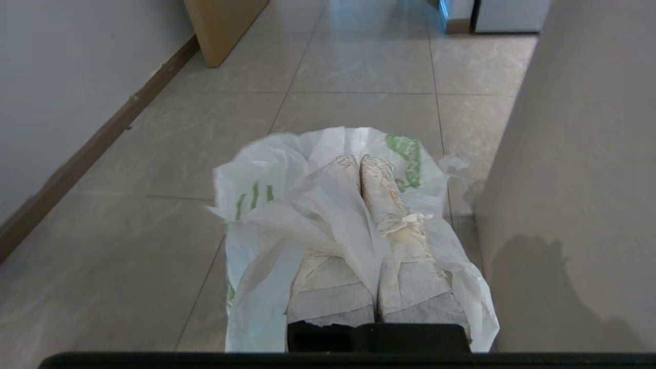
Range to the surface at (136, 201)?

1.02 meters.

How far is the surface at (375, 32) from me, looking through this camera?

1.75 meters.

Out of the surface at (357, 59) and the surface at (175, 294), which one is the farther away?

The surface at (357, 59).

